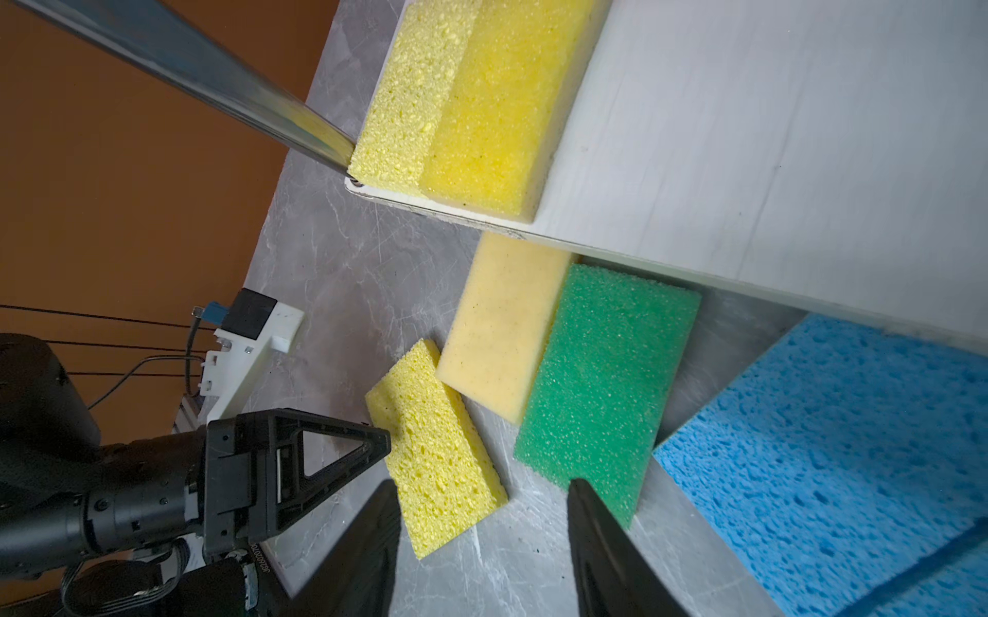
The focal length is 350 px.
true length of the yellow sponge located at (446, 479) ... 12.0 cm
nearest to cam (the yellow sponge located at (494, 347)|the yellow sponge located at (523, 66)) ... the yellow sponge located at (523, 66)
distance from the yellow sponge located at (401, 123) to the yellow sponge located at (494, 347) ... 14.8 cm
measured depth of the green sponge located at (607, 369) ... 18.7 cm
